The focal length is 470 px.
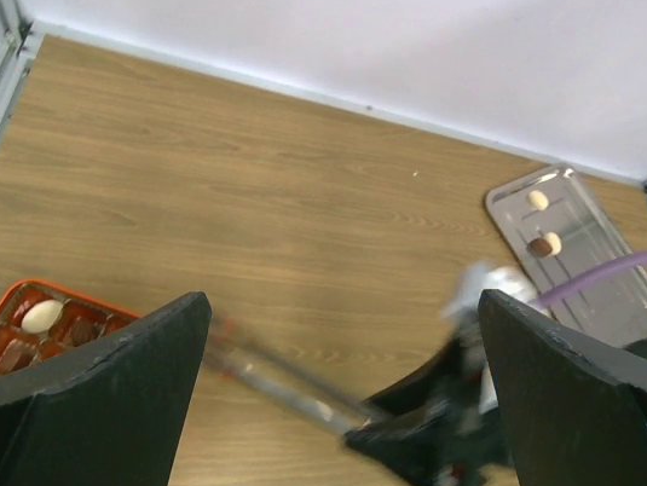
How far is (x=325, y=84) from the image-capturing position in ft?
2.496

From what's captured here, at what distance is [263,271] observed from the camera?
61.1 centimetres

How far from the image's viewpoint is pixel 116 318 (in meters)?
0.493

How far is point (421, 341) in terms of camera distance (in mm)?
640

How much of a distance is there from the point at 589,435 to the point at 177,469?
0.498 metres

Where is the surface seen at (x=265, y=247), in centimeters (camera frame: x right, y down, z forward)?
(-7.6, 0.6, 62.6)

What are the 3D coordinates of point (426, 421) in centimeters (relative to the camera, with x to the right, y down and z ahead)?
(6.6, 11.4, 29.7)

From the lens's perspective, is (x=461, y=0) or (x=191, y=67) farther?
(x=191, y=67)

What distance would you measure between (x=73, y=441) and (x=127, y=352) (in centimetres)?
2.1

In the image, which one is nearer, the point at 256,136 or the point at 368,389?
the point at 368,389

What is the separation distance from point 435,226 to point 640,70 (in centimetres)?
40.7

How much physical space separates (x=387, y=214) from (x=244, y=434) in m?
0.366

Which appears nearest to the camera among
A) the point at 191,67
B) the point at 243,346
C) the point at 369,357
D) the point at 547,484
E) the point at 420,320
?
the point at 547,484

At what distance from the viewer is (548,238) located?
780mm

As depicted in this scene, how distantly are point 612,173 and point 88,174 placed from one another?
963 millimetres

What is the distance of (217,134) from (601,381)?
0.655m

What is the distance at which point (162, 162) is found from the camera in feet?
2.071

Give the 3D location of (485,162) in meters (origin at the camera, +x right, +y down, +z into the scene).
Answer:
(0.291, -0.144, 0.832)

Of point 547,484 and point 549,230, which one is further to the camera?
point 549,230

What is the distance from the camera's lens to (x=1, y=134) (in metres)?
0.589

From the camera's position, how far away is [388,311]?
0.644 meters

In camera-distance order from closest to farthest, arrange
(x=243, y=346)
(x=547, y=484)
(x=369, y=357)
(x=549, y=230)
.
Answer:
(x=547, y=484), (x=243, y=346), (x=369, y=357), (x=549, y=230)

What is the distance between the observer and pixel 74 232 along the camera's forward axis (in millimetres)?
559
